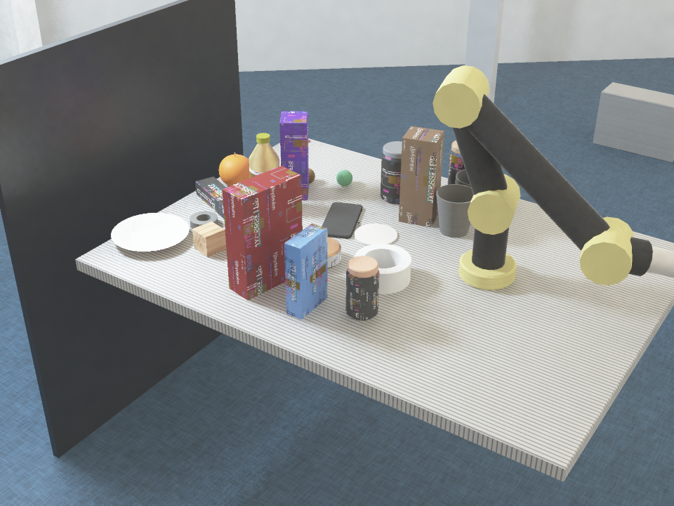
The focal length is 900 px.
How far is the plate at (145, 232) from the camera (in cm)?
195.2
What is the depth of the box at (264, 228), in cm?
183.1
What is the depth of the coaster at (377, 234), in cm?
194.7
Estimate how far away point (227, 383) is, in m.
2.61
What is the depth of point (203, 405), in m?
2.53
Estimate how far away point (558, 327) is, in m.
1.71
